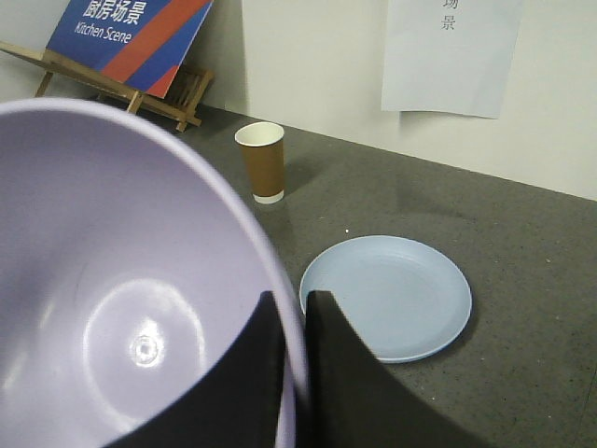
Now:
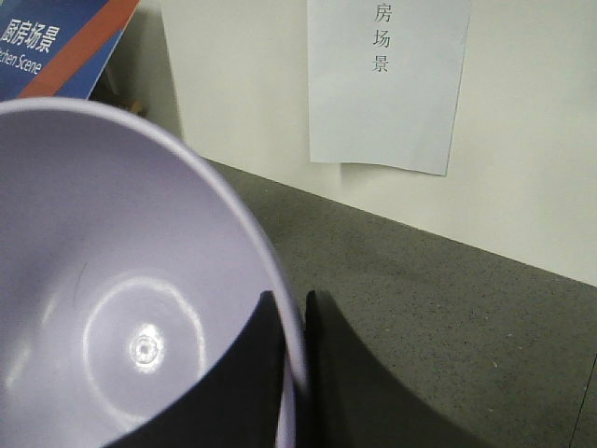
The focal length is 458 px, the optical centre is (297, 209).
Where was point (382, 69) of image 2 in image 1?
[450, 27]
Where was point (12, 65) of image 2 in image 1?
[100, 37]
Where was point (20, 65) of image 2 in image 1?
[108, 36]
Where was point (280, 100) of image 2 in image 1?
[348, 61]
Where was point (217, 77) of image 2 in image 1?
[289, 43]
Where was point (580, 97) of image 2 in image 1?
out of view
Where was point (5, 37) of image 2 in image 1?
[88, 13]
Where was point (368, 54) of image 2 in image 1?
[438, 15]
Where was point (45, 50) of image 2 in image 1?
[133, 22]
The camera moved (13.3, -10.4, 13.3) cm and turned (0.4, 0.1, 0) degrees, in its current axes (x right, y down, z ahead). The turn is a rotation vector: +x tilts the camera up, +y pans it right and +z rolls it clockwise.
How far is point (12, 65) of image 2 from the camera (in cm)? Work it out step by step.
Same point in image 1: (100, 37)
Lens distortion: small
With the camera's turn undone = (100, 37) rotated by (-0.4, -0.1, 0) degrees = (100, 41)
Shift in x = 100 − 12 = 88 px
Pixels from centre = 100 − 297 = -197 px
Depth = (focal length × move right − pixels from centre × move ahead) / shift = (458 × 13.3 − (-197) × 13.3) / 88 = (6091.4 − (-2620.1)) / 88 = 8711.5 / 88 = 99.0 cm
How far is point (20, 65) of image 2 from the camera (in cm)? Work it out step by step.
Same point in image 1: (108, 36)
Lens distortion: small
With the camera's turn undone = (108, 36) rotated by (-0.4, -0.1, 0) degrees = (108, 40)
Shift in x = 108 − 20 = 88 px
Pixels from centre = 108 − 297 = -189 px
Depth = (focal length × move right − pixels from centre × move ahead) / shift = (458 × 13.3 − (-189) × 13.3) / 88 = (6091.4 − (-2513.7)) / 88 = 8605.1 / 88 = 97.8 cm
